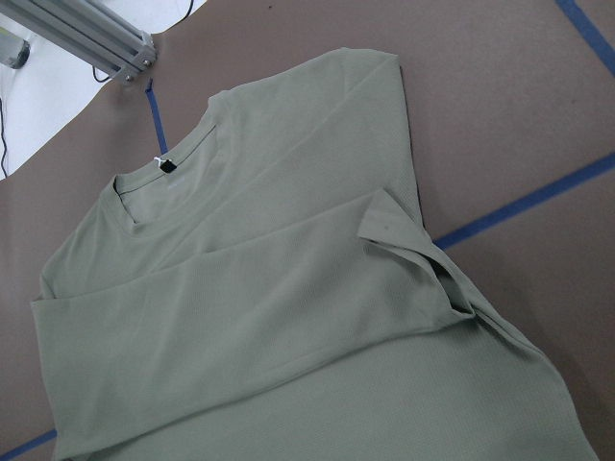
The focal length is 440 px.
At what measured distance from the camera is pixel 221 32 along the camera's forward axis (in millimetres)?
516

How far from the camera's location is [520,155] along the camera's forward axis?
1.069 ft

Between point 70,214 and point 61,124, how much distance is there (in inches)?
13.70

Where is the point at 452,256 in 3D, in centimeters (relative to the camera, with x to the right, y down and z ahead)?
(10.8, 2.1, 33.6)

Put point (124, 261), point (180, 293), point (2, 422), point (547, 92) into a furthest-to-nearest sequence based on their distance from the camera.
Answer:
point (2, 422) → point (124, 261) → point (180, 293) → point (547, 92)

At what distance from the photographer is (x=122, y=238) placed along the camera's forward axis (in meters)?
0.526

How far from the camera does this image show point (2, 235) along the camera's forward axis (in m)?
0.664

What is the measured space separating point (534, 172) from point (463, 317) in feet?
0.381

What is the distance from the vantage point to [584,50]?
319 mm

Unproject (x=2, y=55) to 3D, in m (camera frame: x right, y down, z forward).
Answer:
(-0.653, -0.371, 0.942)

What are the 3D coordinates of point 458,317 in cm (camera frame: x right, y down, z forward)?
(10.6, 6.2, 31.3)

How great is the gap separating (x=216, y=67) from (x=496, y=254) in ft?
1.202

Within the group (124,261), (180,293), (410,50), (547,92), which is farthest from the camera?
(124,261)

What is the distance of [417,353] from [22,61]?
3.462 ft

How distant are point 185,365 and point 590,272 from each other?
0.348 meters

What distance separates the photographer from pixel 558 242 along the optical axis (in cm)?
30.2

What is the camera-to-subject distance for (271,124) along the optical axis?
1.475ft

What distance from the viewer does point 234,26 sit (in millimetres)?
507

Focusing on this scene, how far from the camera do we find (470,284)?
317 mm

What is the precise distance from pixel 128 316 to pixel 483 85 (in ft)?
1.387

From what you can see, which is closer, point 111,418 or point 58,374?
point 111,418

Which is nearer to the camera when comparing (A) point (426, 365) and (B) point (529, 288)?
(B) point (529, 288)

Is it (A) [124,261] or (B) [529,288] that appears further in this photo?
(A) [124,261]
